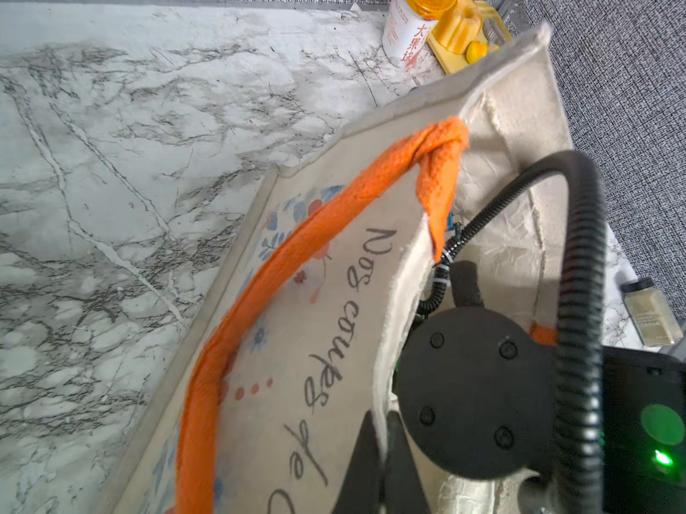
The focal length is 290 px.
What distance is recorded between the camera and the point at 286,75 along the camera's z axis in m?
0.395

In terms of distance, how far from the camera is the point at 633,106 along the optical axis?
46.8cm

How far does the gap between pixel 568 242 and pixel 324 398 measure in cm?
8.8

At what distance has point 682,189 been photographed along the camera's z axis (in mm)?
436

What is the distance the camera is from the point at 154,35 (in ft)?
1.198

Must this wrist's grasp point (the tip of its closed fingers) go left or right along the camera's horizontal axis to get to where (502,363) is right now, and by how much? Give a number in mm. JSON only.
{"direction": "right", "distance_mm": 38}

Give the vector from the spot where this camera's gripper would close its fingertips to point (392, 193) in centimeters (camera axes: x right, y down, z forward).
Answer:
(0.8, -7.5, 1.5)

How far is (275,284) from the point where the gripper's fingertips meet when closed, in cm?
7.0

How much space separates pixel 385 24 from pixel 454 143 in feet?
1.515

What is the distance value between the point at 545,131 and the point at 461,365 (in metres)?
0.103

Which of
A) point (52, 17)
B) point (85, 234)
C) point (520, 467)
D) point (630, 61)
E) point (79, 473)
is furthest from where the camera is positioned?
point (630, 61)

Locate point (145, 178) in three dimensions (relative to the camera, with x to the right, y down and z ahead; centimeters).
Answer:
(-19.5, -7.3, 31.7)

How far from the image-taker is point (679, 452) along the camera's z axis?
6.9cm

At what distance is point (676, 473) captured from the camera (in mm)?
68

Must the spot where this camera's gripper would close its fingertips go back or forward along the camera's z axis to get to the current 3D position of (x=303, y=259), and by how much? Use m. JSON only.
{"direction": "forward", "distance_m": 0.035}

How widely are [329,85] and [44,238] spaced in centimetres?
34.2

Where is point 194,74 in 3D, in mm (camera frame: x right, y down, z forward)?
(-169, -199, 363)

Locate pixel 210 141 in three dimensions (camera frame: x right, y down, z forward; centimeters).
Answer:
(-14.5, -12.1, 34.5)

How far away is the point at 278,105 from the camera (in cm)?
37.9

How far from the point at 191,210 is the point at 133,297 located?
0.093 meters

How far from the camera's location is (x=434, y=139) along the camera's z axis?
0.311ft

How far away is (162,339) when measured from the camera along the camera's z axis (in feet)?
0.926

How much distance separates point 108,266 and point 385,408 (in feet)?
1.000

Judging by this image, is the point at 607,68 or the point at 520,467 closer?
the point at 520,467

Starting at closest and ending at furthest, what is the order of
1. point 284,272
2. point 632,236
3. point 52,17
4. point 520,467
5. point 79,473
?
point 520,467
point 284,272
point 79,473
point 52,17
point 632,236

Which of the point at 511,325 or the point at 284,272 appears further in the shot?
the point at 284,272

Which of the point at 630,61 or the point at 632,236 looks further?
the point at 632,236
